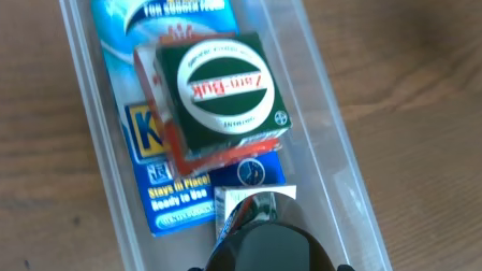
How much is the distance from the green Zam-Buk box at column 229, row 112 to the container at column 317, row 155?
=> 139 mm
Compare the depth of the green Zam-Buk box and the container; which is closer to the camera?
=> the green Zam-Buk box
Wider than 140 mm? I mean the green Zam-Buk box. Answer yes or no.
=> no
